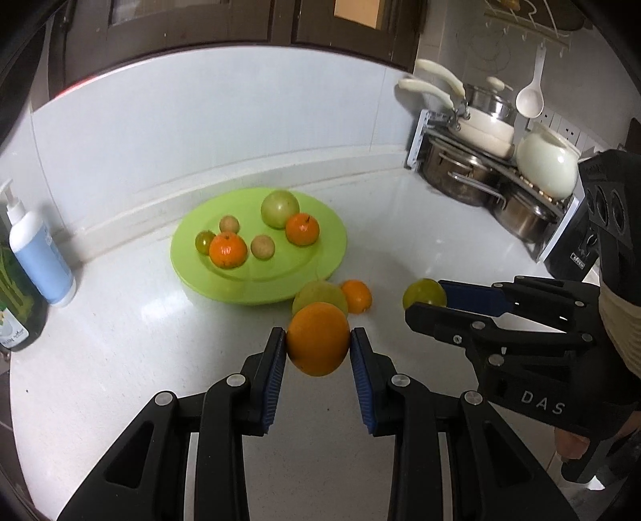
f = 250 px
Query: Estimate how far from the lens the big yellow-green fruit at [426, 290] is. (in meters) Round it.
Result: It's about 0.14 m away.
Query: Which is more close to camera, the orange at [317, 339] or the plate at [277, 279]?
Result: Closer: the orange
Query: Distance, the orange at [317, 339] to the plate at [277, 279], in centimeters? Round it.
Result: roughly 16 cm
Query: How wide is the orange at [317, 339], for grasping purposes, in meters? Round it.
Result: My estimate is 0.03 m.
